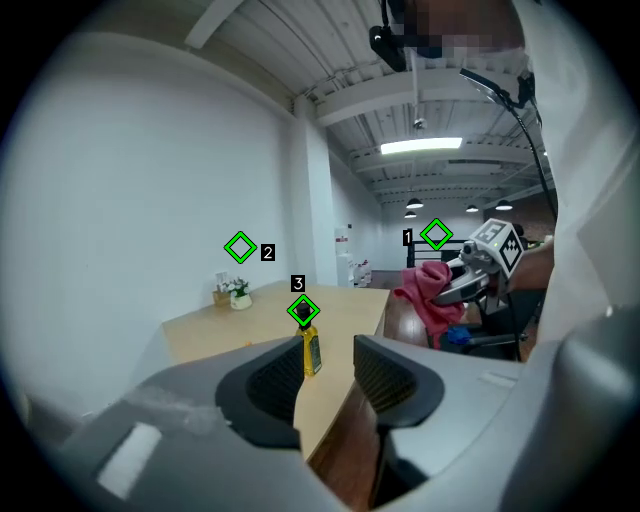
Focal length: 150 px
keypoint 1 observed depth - 4.39 m.
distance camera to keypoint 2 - 1.06 m.
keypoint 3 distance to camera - 0.34 m.
